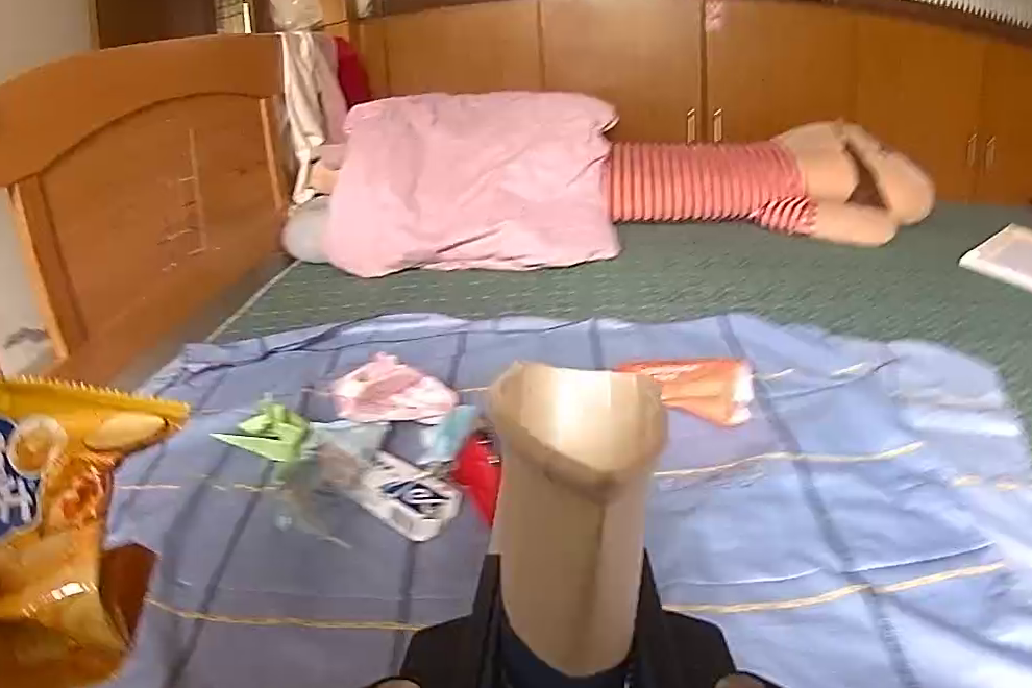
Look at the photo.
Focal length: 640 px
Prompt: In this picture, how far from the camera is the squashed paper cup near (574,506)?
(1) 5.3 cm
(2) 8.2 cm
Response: 2

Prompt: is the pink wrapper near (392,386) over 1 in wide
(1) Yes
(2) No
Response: 1

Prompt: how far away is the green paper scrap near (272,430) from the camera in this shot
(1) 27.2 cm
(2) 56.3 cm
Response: 2

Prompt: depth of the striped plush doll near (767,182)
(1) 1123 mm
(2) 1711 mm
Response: 1

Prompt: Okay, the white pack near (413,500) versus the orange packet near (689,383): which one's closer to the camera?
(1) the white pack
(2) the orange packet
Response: 1

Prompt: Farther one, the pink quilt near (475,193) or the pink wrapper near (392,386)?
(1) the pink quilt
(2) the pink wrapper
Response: 1

